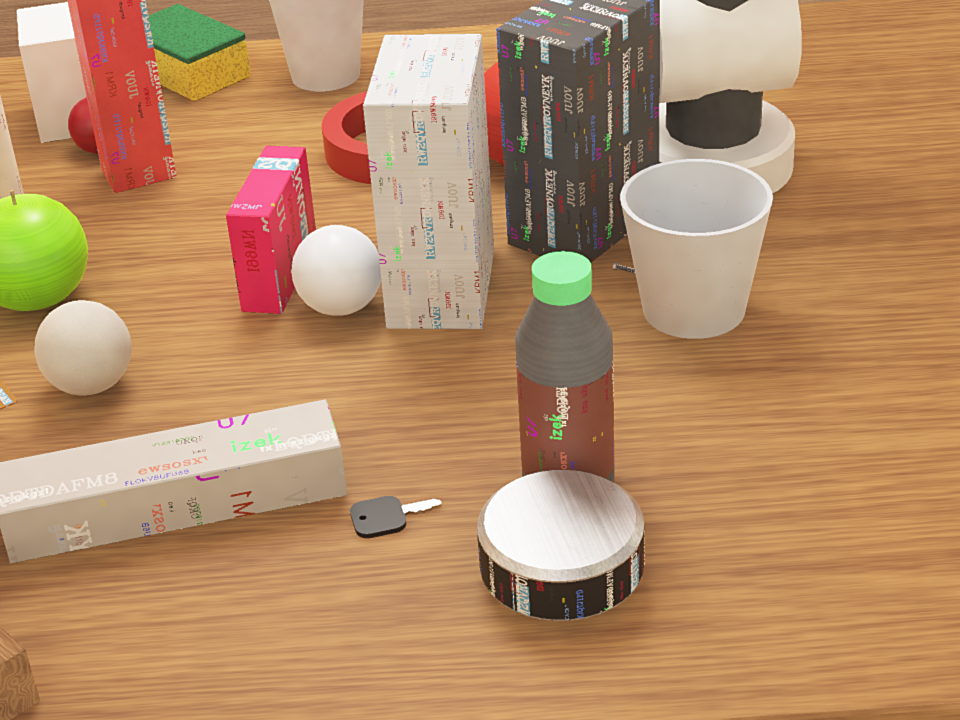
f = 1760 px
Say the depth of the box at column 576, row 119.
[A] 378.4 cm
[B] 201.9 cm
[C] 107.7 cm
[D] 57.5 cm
[C]

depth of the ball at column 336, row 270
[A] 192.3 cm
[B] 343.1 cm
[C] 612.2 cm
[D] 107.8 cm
[D]

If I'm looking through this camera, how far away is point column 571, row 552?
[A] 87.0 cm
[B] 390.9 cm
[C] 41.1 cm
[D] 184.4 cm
[A]

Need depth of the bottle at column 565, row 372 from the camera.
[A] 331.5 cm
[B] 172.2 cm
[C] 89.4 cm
[C]

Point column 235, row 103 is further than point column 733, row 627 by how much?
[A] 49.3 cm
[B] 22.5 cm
[A]

